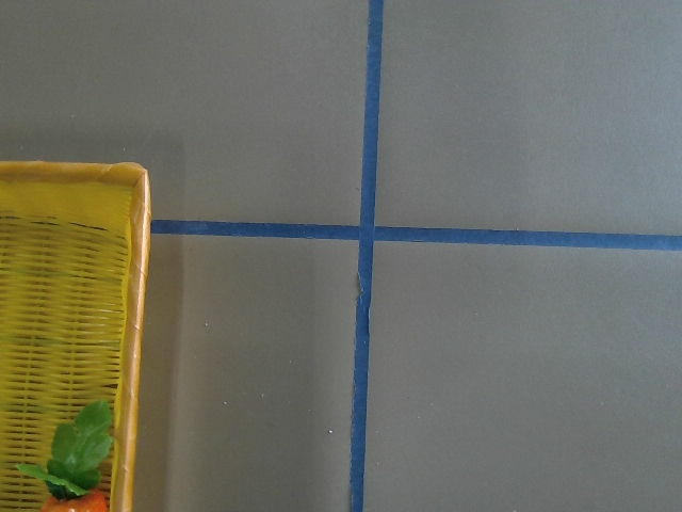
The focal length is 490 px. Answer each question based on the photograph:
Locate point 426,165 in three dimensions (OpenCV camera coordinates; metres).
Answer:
(0.060, -0.063, 0.350)

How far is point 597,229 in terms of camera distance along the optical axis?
0.342 metres

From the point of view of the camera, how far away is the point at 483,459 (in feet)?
1.124

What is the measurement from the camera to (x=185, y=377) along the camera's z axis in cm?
35.4

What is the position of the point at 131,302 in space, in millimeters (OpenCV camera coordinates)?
(-126, 29, 294)

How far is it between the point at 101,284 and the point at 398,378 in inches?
8.70

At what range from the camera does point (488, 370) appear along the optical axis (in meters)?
0.344

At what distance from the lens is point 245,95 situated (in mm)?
358

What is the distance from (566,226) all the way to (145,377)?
0.317m

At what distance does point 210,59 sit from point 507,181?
232mm

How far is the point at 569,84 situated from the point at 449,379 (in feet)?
0.731

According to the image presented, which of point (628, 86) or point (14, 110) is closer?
point (628, 86)

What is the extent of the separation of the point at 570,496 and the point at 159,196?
358 mm

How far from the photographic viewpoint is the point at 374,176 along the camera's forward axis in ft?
1.154

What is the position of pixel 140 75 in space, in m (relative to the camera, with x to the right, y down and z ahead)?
(-0.149, -0.132, 0.363)

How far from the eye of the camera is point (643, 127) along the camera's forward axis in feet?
1.119

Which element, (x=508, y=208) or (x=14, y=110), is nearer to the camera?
(x=508, y=208)

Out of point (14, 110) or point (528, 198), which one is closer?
point (528, 198)

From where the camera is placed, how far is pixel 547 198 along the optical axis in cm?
34.4

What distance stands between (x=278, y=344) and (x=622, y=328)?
0.786ft

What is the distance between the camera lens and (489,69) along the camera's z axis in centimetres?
34.8
